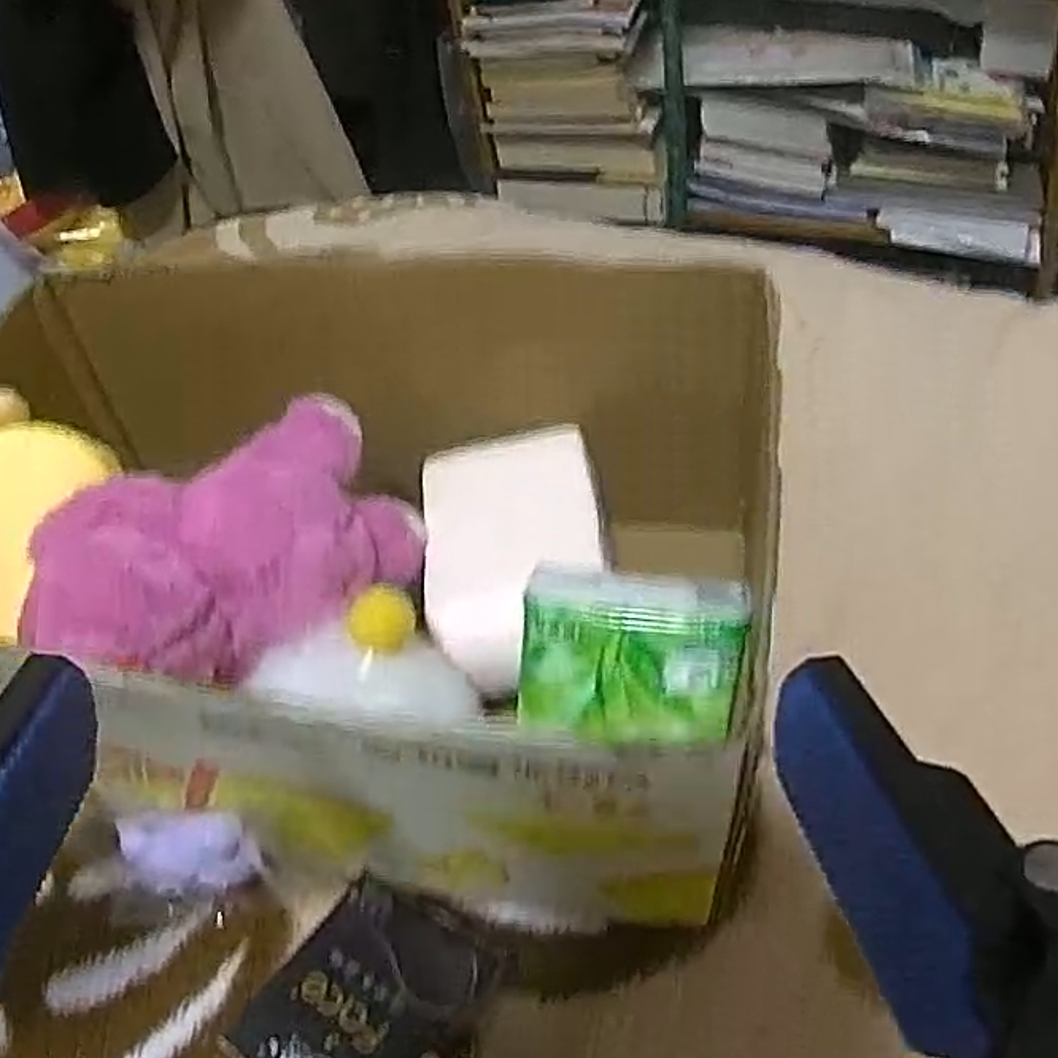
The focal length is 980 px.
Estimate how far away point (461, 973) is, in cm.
21.6
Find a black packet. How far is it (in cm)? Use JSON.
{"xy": [359, 1019], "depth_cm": 21.0}
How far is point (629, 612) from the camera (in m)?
0.218
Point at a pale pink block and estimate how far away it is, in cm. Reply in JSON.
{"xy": [505, 526], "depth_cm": 27.4}
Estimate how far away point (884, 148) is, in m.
0.983
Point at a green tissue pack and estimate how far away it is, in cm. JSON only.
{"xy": [633, 653], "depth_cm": 21.5}
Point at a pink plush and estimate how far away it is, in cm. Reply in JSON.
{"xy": [221, 553], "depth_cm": 24.0}
